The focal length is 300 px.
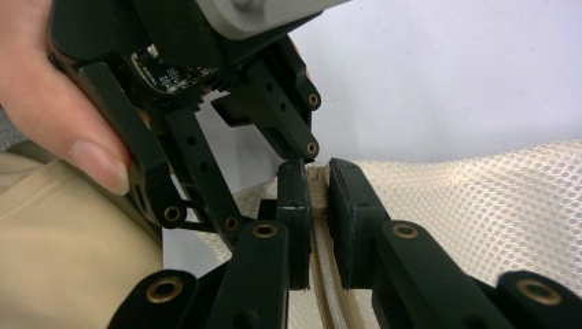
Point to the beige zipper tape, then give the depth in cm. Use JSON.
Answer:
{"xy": [316, 185], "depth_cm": 12.1}

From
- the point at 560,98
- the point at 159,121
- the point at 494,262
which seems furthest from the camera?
the point at 560,98

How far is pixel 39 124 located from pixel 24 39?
0.03 metres

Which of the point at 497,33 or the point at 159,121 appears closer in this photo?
the point at 159,121

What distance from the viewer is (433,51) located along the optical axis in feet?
0.68

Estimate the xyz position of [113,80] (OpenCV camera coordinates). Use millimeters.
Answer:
(-48, -23, 80)

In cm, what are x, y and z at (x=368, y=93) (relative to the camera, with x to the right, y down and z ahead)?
(5.2, -4.7, 19.8)

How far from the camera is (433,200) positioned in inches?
6.52

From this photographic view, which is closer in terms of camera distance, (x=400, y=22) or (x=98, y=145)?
(x=98, y=145)

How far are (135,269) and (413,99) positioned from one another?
8.97 inches

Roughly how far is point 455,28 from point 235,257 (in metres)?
0.23

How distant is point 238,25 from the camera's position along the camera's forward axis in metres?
0.06

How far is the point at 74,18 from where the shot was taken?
77 millimetres

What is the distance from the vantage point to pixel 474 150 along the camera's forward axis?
0.18m

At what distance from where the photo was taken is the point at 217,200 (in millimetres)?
97

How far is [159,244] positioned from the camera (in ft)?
0.76

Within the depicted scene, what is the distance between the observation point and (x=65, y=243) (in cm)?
20.2

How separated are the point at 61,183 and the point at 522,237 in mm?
280
